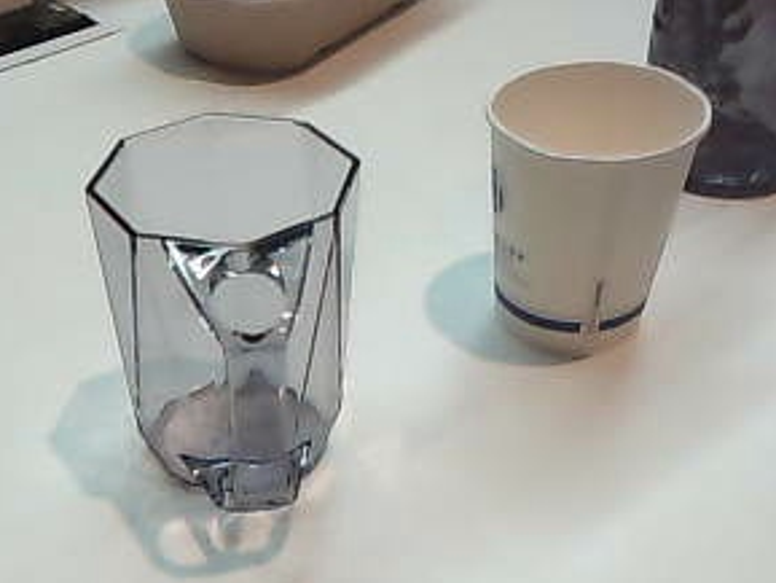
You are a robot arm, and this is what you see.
Q1. Does the paper cup measure less than 4.5 inches from side to side? Write 1 for yes and 0 for no.
A1. 1

Q2. Please, the length of the paper cup, in inches? No need to be exact. Write numbers in words.
A2. four inches

